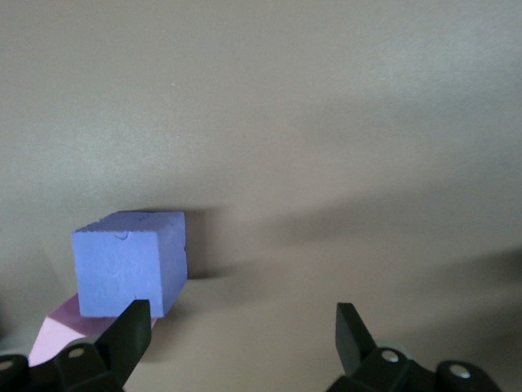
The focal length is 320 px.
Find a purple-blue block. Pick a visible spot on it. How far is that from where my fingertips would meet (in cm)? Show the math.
Where the fingertips would meet: pixel (243, 319), depth ≈ 16.4 cm
Purple-blue block: pixel (129, 253), depth ≈ 20.5 cm
Forward = object depth - fingertip depth = 20.5 - 16.4 = 4.1 cm
Right of the fingertips ≈ -7.7 cm
Down from the fingertips ≈ -2.7 cm
Total distance = √(forward² + right² + down²) = √(4.1² + (-7.7)² + (-2.7)²) = 9.1 cm
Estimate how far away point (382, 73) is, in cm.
22.9
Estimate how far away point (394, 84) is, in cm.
23.1
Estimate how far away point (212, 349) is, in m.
0.282
